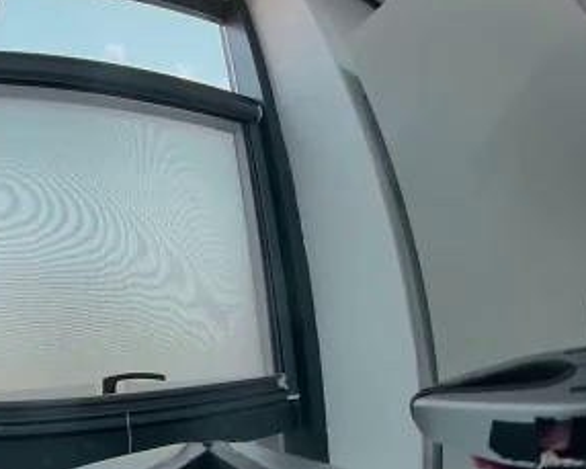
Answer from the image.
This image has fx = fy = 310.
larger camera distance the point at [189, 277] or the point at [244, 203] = point at [244, 203]
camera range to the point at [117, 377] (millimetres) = 475
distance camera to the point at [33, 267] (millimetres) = 476
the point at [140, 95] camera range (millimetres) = 705
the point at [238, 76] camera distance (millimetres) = 1085
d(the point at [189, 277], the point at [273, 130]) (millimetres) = 497
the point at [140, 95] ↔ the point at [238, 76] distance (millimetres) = 470
